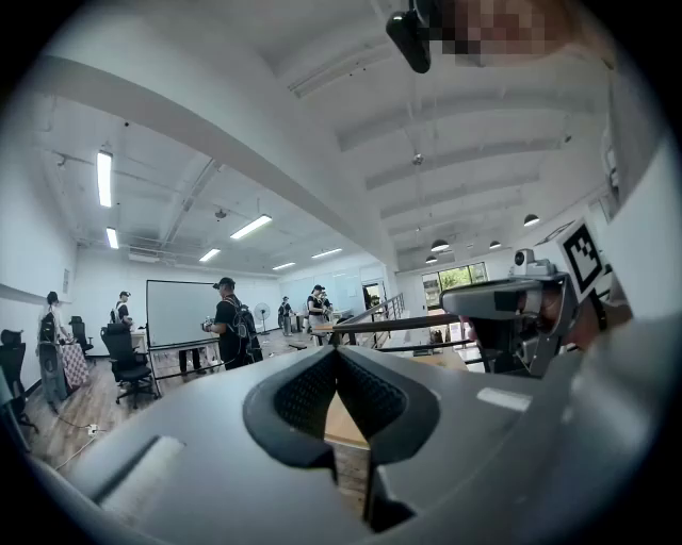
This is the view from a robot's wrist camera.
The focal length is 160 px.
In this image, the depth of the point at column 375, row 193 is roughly 387.5 centimeters.
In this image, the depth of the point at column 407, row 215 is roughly 499.0 centimeters.
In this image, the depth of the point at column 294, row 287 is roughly 709.2 centimeters.
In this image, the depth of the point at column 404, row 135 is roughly 222.6 centimeters.
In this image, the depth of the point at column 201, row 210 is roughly 306.9 centimeters.
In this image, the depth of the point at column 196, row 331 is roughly 187.4 centimeters.
